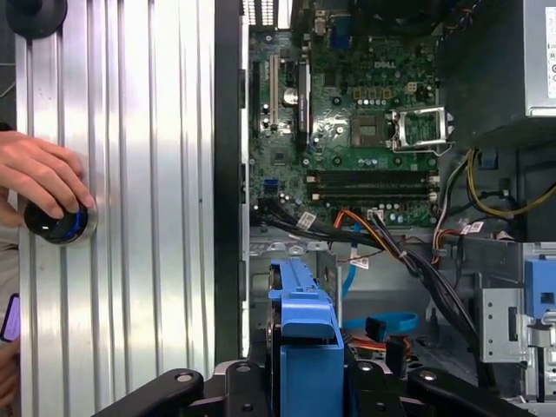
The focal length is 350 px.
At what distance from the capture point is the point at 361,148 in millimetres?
425

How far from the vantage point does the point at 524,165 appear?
0.425m

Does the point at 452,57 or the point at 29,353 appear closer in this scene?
the point at 452,57

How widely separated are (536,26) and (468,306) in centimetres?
25.1

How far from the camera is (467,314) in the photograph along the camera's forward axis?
30.6 centimetres

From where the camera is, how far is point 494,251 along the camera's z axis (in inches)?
12.19

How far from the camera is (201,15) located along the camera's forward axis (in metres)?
0.449

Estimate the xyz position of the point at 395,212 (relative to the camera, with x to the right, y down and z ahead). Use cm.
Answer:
(14.6, 0.0, 41.9)

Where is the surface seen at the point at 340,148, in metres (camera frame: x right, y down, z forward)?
(0.079, -0.078, 0.425)

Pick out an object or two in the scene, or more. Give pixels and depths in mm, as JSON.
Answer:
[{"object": "round black button", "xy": [56, 223], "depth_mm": 392}]

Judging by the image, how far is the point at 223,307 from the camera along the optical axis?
26.4 centimetres

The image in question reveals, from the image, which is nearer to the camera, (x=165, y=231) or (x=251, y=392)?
(x=251, y=392)

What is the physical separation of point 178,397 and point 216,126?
20.8 cm

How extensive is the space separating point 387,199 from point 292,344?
1.092ft

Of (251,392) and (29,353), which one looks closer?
(251,392)

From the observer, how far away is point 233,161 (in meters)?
0.267

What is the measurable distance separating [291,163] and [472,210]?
228 millimetres

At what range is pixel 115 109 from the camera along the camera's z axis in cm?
44.4
